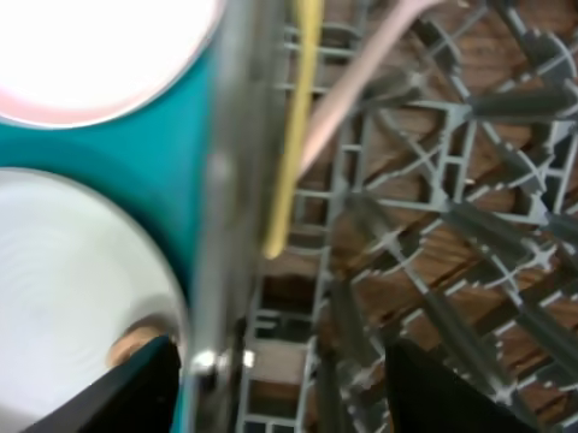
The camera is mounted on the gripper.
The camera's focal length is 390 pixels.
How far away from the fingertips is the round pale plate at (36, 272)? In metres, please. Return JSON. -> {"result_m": 0.202}
